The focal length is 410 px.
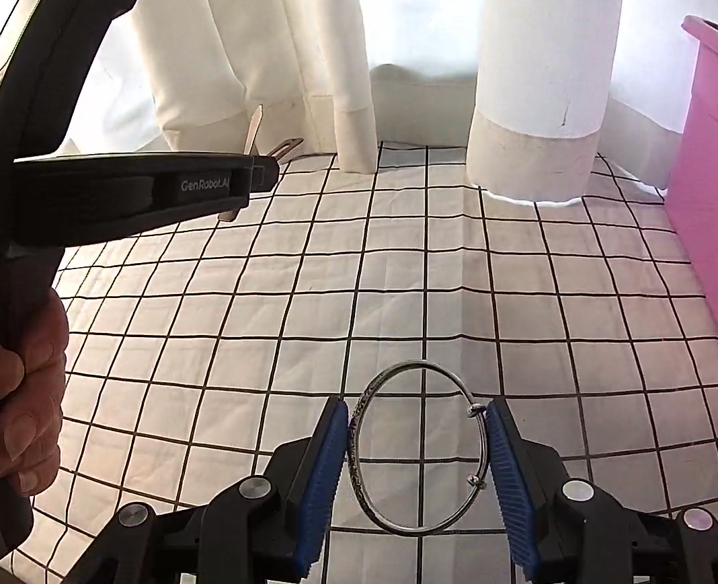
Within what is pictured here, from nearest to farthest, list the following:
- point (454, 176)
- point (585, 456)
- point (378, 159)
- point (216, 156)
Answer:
point (216, 156) → point (585, 456) → point (454, 176) → point (378, 159)

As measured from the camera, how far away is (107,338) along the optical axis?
0.988 ft

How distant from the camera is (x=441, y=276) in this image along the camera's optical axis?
0.29 m

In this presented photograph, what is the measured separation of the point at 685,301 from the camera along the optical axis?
0.24m

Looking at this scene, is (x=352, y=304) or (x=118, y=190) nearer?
(x=118, y=190)

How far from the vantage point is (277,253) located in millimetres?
331

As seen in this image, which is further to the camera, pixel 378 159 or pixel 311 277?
pixel 378 159

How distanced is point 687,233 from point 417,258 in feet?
0.77

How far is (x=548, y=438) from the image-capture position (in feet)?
0.67

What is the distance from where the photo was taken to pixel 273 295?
302 millimetres

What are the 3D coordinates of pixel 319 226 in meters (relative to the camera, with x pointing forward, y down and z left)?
(0.346, -0.055, 0.034)

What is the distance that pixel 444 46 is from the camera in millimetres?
330

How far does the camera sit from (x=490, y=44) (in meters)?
0.25

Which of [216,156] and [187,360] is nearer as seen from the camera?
[216,156]

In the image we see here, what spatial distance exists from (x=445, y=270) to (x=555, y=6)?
20.4 cm

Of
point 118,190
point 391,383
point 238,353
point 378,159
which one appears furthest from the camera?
point 378,159

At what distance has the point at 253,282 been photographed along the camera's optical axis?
12.34 inches

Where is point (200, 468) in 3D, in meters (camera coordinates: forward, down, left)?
(0.222, 0.104, 0.099)

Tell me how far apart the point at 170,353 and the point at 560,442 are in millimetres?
267

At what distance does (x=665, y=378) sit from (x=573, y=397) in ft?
0.23

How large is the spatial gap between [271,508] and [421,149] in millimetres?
398

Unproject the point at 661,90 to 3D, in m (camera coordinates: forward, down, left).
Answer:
(0.268, -0.190, -0.263)

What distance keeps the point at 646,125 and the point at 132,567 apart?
0.45m
